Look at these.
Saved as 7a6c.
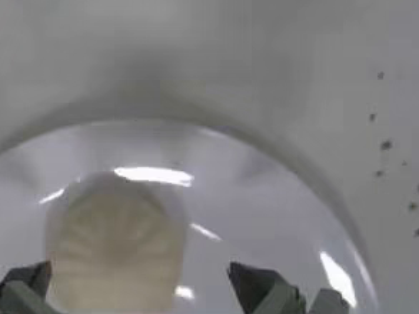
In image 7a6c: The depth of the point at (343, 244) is 319 mm.
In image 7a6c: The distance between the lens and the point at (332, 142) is 329 mm.
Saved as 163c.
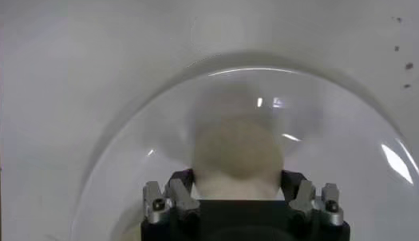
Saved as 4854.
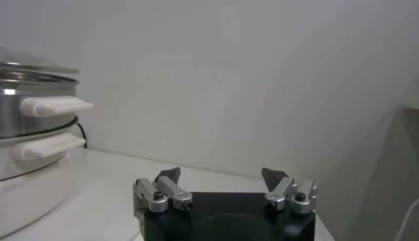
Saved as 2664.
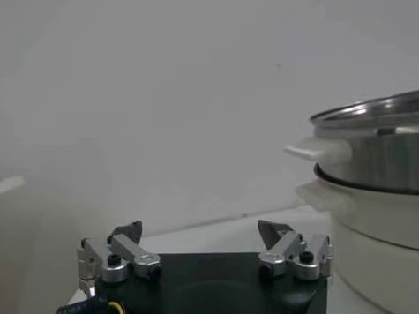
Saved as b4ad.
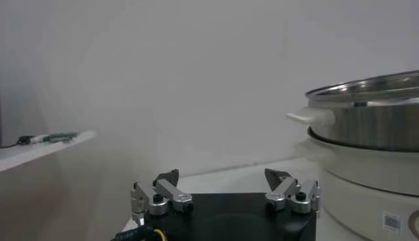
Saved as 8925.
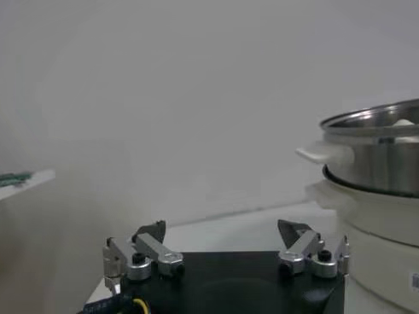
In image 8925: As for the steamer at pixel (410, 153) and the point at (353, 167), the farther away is the point at (353, 167).
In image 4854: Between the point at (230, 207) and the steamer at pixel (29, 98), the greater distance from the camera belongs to the steamer at pixel (29, 98).
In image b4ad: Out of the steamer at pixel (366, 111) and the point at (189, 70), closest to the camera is the steamer at pixel (366, 111).
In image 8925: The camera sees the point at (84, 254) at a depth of 753 mm.
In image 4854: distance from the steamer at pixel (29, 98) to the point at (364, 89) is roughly 686 mm
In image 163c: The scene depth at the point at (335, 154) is 249 mm.
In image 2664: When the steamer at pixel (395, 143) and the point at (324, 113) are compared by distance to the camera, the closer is the steamer at pixel (395, 143).
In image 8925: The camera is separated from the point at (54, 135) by 697 mm.
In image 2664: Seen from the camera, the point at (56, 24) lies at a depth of 609 mm.
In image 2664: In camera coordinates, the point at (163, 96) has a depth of 647 mm.
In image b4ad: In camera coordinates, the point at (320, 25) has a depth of 625 mm.
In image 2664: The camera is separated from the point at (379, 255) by 315 mm.
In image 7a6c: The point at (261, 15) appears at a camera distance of 321 mm.
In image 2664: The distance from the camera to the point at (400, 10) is 647 mm.
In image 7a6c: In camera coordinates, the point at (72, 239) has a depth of 276 mm.
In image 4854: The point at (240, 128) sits 602 mm from the camera.
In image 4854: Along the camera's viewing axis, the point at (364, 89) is 547 mm out.
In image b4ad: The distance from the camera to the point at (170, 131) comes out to 694 mm.
